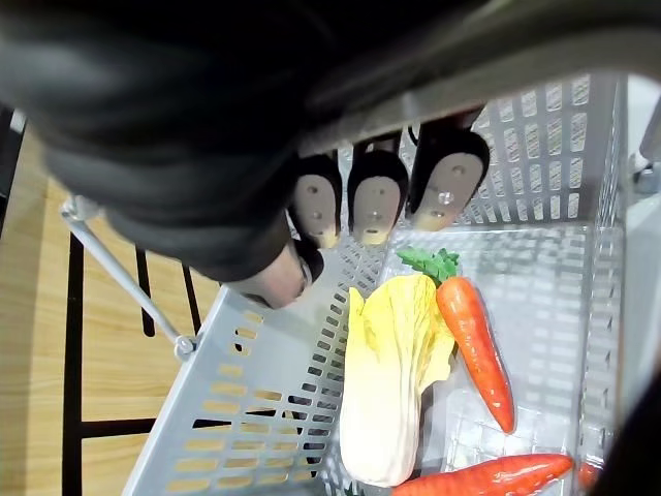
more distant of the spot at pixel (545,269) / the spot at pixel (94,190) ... the spot at pixel (545,269)
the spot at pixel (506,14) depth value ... 4.4 centimeters
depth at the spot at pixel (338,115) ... 6.0 centimeters
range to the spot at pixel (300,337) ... 26.3 centimeters
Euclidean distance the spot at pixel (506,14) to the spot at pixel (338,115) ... 2.9 centimeters
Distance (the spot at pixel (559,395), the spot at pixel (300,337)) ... 20.5 centimeters
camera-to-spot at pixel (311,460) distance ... 28.3 centimeters
